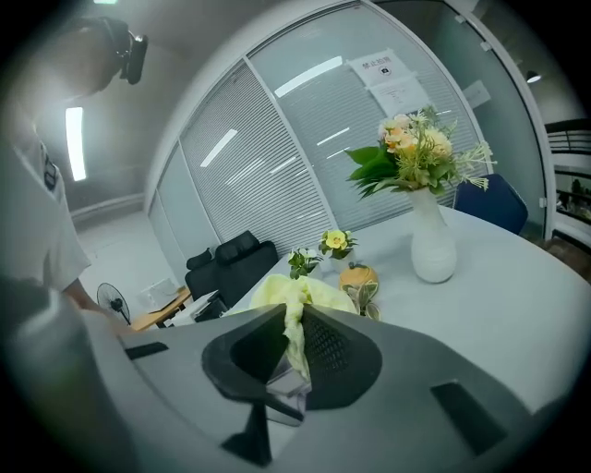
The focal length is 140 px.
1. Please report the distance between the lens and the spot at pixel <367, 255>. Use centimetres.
49cm.
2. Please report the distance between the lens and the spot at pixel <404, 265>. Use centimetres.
33cm.
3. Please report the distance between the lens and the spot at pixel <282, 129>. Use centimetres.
79cm.
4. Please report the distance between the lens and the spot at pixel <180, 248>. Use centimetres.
181cm.
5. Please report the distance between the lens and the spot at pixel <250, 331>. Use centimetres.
6cm.
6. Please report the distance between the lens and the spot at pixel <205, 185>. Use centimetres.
120cm.
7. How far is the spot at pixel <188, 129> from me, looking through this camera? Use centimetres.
109cm.
